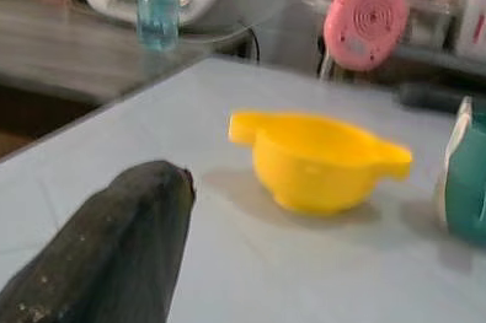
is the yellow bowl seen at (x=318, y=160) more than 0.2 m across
no
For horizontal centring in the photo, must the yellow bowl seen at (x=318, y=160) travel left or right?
left
